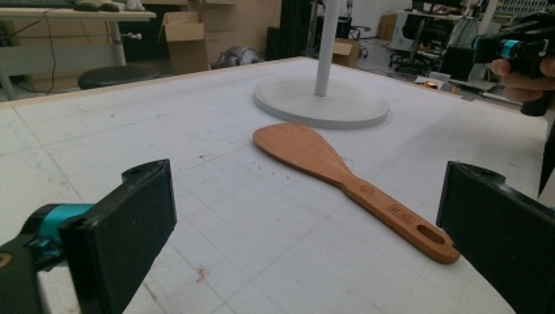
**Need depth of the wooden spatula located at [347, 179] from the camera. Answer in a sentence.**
It's about 0.260 meters away.

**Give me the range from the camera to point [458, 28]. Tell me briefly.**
2.949 meters.

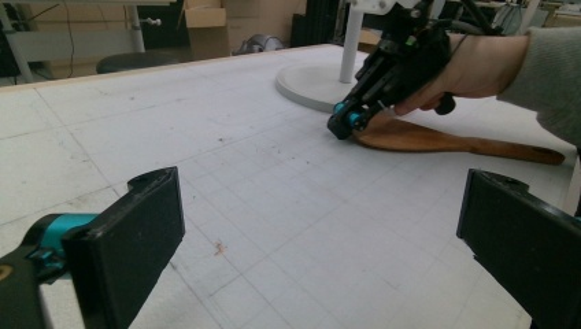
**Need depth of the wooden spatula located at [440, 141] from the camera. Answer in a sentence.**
It's about 0.322 meters away.

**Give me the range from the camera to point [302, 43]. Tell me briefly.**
2.846 meters.

